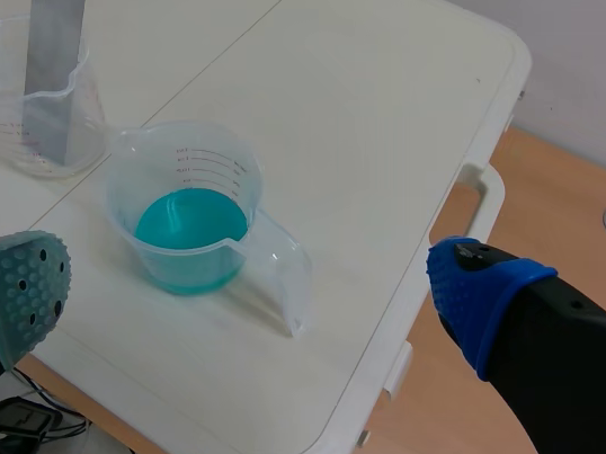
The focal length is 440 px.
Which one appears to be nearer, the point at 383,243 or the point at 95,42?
the point at 383,243

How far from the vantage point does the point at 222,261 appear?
28.8cm

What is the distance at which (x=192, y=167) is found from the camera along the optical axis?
1.005ft

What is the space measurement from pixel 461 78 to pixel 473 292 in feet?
1.38

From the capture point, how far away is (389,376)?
1.010 ft

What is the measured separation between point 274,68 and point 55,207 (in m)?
0.24

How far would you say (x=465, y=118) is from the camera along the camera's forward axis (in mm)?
436

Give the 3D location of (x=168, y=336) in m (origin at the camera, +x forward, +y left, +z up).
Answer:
(0.291, 0.091, -0.074)

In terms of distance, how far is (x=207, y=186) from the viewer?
31.8 cm

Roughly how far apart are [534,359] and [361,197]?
0.961 feet

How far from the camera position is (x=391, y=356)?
307mm

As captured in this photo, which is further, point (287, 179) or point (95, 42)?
point (95, 42)

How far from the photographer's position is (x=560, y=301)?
0.08 meters

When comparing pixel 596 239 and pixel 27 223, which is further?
pixel 596 239

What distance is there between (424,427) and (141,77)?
1.435 feet

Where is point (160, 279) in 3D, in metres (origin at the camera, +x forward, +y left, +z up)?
(0.301, 0.099, -0.037)

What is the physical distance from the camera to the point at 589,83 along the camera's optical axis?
25.13 inches
